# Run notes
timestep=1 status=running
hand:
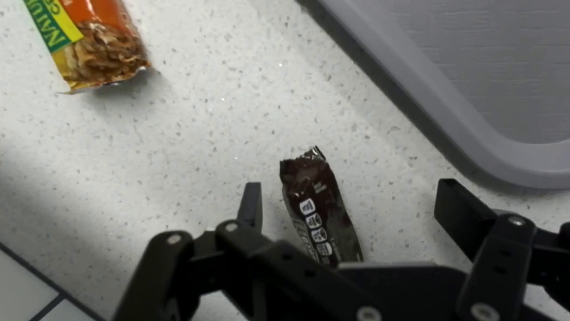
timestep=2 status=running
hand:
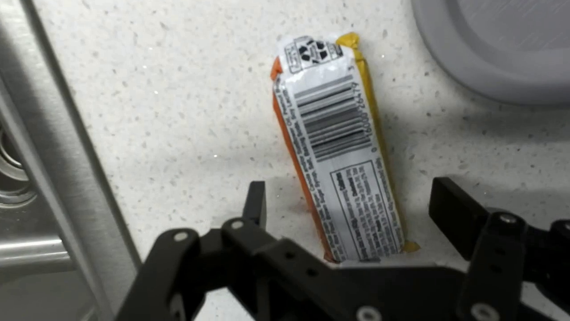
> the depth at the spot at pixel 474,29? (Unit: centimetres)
13.8 cm
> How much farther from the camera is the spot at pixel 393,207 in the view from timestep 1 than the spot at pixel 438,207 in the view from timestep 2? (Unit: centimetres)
4.0 cm
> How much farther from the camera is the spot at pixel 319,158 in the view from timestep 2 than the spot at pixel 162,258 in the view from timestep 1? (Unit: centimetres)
4.5 cm
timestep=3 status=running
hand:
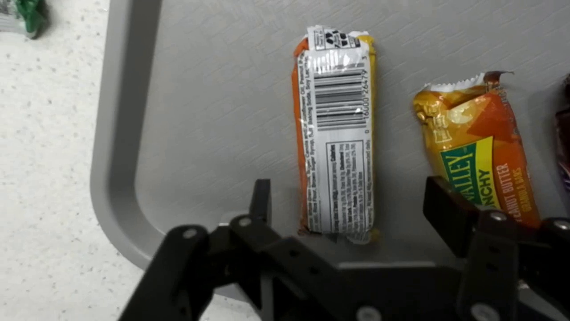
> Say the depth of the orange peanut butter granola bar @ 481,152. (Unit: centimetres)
16.2 cm
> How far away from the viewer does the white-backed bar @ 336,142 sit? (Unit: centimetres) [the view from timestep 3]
16.5 cm
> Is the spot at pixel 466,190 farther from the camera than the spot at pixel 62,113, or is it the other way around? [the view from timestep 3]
the spot at pixel 62,113
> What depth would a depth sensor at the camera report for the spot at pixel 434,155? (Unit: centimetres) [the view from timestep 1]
18.3 cm
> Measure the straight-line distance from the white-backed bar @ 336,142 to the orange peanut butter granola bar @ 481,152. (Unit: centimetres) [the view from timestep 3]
7.2 cm
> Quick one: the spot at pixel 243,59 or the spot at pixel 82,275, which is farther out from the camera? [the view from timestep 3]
the spot at pixel 82,275
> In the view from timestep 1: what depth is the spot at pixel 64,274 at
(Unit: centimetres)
23.7 cm
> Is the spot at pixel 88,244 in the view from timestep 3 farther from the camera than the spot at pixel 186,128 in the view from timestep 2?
yes
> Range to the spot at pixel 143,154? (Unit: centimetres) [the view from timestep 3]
20.4 cm
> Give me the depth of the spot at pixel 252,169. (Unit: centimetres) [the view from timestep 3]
20.1 cm
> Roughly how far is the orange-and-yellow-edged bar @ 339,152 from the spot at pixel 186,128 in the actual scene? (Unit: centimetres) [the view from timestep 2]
8.1 cm
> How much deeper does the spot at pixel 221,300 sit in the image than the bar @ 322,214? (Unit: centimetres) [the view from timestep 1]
5.8 cm
